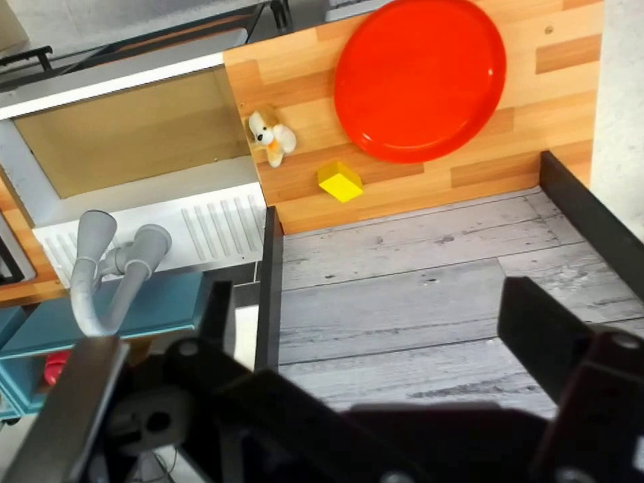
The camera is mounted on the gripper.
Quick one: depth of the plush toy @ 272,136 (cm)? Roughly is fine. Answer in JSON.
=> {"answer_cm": 54}
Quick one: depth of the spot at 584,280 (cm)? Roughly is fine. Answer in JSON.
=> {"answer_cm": 48}
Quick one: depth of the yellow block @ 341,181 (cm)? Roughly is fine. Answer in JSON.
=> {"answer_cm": 57}
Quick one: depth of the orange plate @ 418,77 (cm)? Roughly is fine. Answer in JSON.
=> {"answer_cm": 54}
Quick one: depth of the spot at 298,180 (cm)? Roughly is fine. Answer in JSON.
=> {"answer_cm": 61}
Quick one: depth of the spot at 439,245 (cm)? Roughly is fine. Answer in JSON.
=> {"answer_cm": 57}
